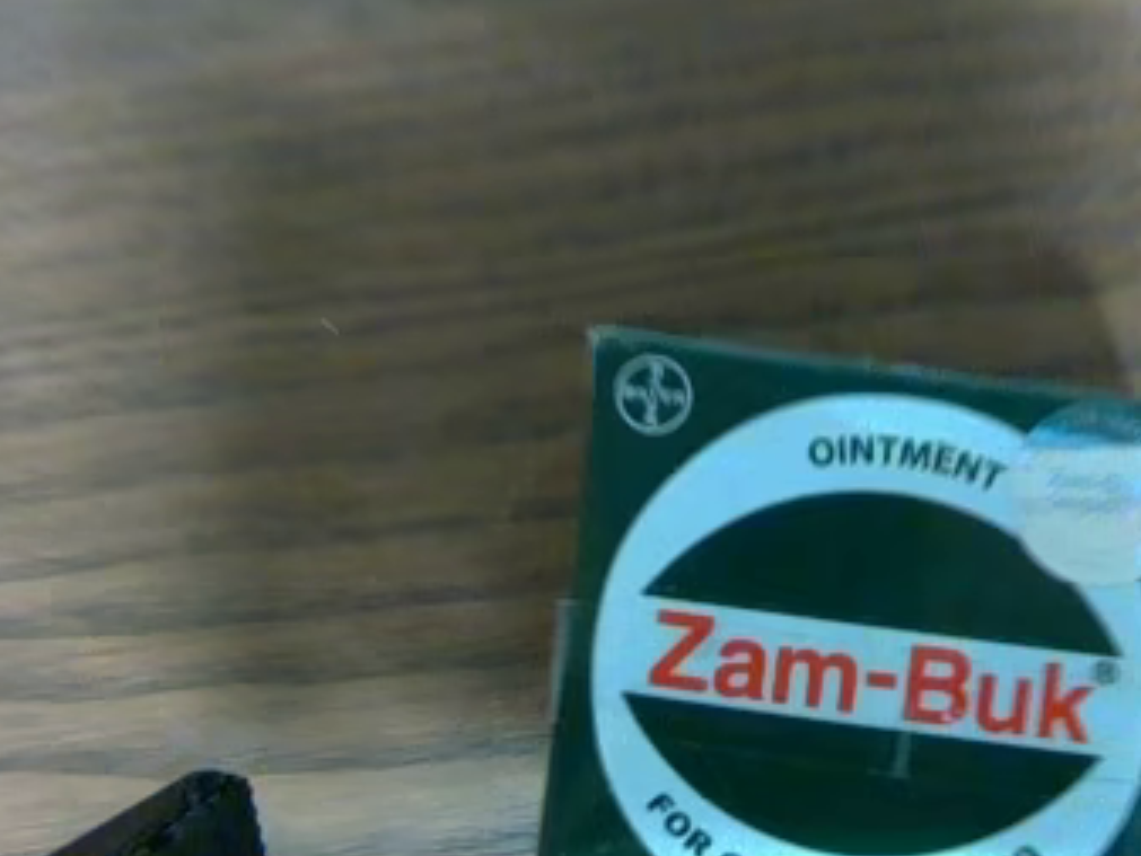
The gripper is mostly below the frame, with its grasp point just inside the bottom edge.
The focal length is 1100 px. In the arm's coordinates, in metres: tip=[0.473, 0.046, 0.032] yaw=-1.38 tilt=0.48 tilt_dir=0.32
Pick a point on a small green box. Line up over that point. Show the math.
Small green box: at (871, 641)
Going straight down, the gripper lands at: (709, 781)
Gap right in the image ≈ 0.015 m
Gap up in the image ≈ 0.014 m
Image right, in the arm's axes = (cos(yaw), sin(yaw)) = (cos(-1.38), sin(-1.38)) = (0.190, -0.982)
Image up, in the arm's axes = (-sin(yaw), cos(yaw)) = (0.982, 0.190)
Move = gap right · image right + gap up · image up = 0.015 · (0.190, -0.982) + 0.014 · (0.982, 0.190) = (0.017, -0.012) m
New position = tip + move = (0.473, 0.046) + (0.017, -0.012) = (0.490, 0.034) m
Length of the move = √(0.017² + (-0.012)²) = 0.021 m
Already lined up (within 0.02 m)? 0.021 ≥ 0.02, so no
